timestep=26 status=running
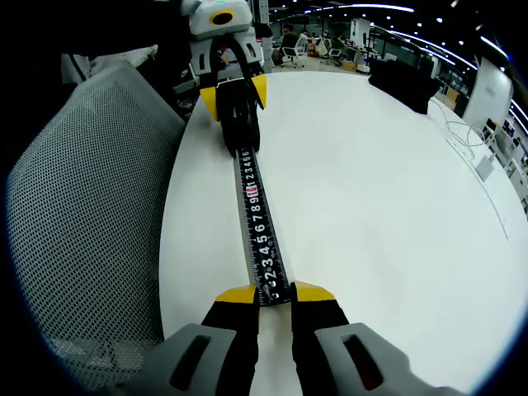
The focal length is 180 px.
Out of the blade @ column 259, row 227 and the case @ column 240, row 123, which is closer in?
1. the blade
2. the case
1.
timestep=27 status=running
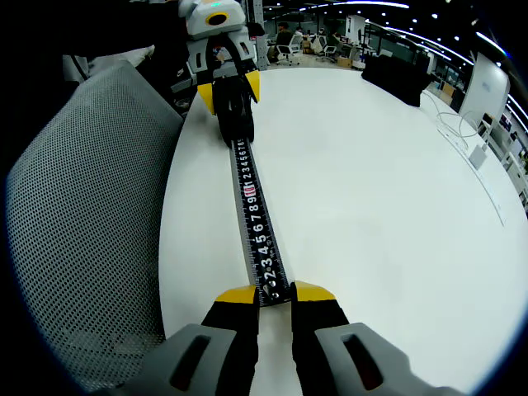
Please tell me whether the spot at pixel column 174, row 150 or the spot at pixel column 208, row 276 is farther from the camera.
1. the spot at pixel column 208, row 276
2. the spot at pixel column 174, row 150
2.
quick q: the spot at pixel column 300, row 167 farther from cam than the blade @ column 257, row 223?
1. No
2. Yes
2.
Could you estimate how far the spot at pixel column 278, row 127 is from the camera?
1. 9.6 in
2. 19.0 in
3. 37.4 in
1.
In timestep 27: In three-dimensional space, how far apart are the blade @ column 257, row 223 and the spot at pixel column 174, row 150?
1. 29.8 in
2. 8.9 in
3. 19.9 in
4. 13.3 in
2.
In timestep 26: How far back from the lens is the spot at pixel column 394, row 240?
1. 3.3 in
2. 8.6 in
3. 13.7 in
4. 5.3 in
4.
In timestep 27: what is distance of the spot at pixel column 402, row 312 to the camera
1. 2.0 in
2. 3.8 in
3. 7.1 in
2.
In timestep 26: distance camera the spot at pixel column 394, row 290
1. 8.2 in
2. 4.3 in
2.
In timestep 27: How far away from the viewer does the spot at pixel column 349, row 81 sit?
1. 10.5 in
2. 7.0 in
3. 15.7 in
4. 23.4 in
3.
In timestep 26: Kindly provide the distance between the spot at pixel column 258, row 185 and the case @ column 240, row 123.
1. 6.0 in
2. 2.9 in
2.
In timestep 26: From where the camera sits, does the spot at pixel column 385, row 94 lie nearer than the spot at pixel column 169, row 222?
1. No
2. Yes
1.
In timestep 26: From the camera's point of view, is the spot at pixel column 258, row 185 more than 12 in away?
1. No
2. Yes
1.
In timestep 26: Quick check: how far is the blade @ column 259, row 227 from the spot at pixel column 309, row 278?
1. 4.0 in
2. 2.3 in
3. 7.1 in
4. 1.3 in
2.
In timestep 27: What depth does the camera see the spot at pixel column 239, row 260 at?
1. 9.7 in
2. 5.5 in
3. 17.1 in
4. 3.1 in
2.
